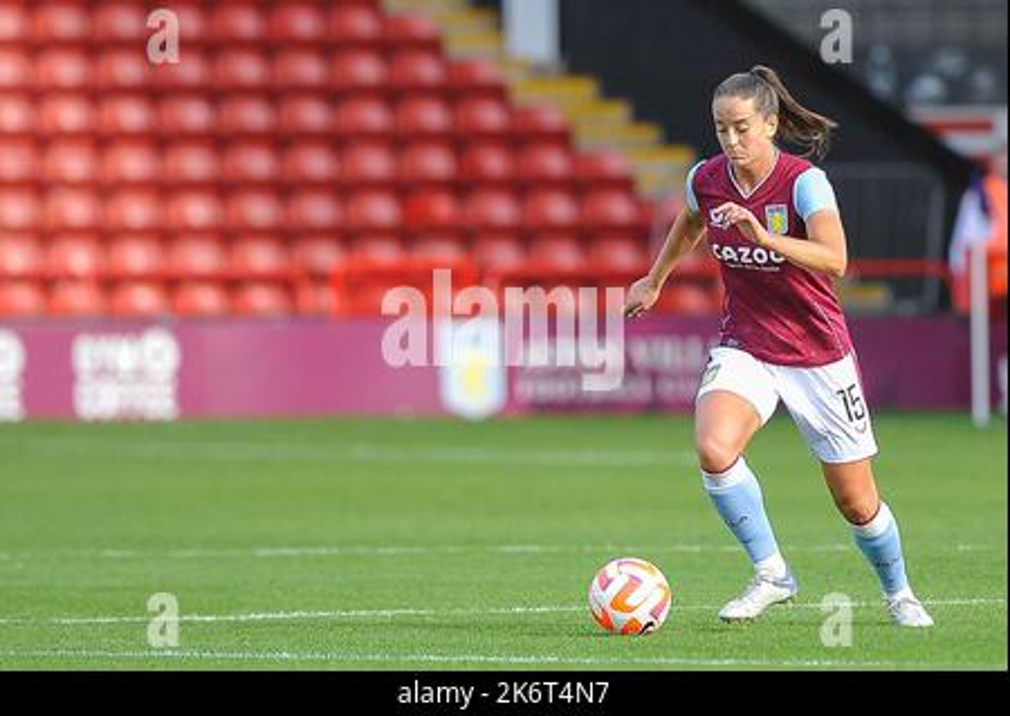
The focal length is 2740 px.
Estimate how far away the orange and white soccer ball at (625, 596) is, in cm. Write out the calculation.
Endpoints: (587, 596), (672, 596)
Actual span ≈ 30.7 cm
Span in pixels = 672 − 587 = 85 px
Distance from the camera = focal length × actual span / span in pixels = 2740 × 30.7 / 85 = 989.6 cm
